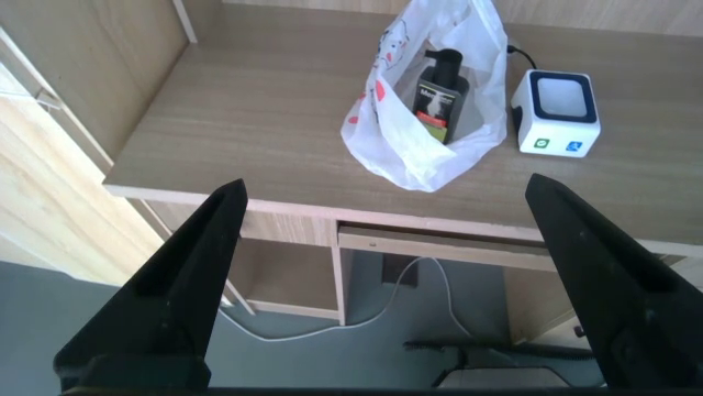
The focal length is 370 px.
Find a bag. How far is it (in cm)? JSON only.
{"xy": [378, 131], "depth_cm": 46.8}
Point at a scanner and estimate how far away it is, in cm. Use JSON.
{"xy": [560, 110], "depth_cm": 48.4}
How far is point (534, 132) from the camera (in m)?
0.484
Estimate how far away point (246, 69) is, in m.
0.612
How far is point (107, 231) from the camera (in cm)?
71.5
